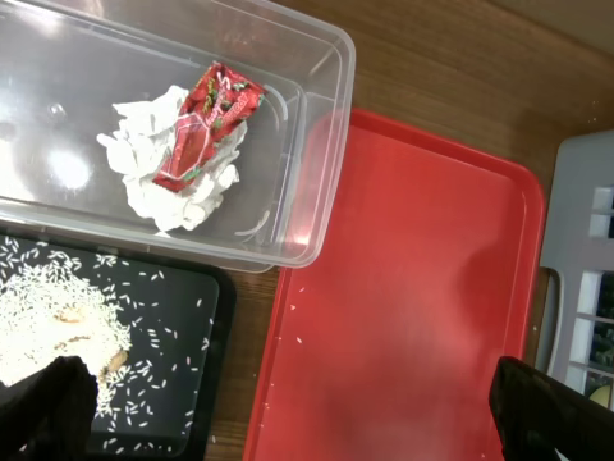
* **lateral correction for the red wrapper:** 6.1 centimeters to the left
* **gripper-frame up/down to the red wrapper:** 1.4 centimeters up
